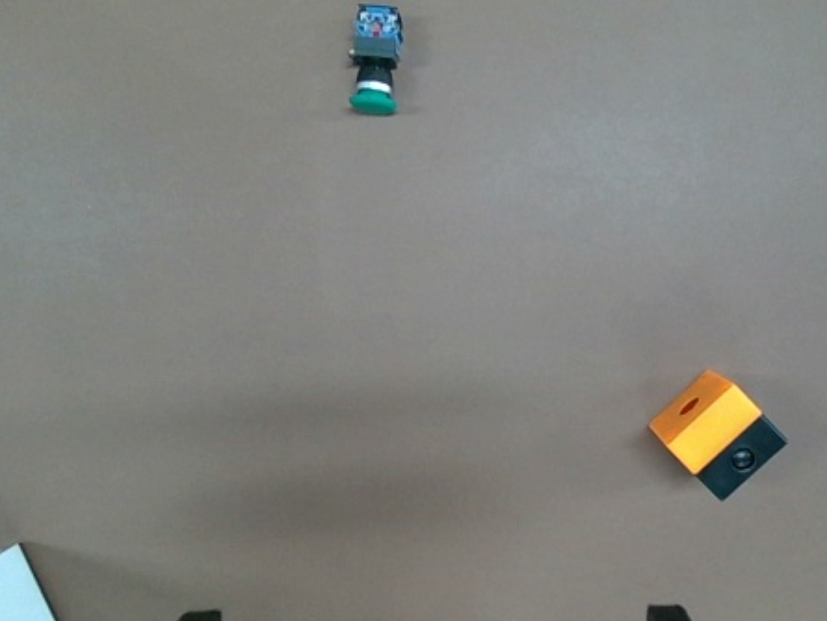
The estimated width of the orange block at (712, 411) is 7 centimeters.
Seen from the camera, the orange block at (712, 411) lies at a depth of 55 centimeters.
